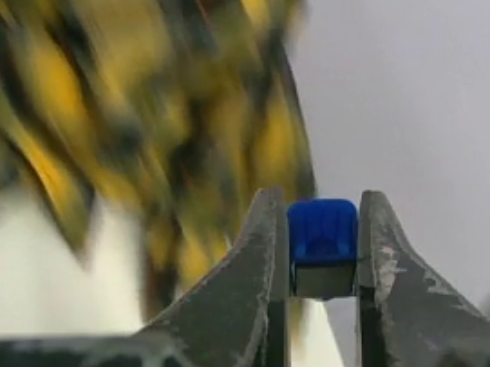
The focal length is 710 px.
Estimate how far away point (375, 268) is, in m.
0.100
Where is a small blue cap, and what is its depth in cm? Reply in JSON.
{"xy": [320, 225], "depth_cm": 12.5}
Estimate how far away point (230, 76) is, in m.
0.594
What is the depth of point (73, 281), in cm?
45.2
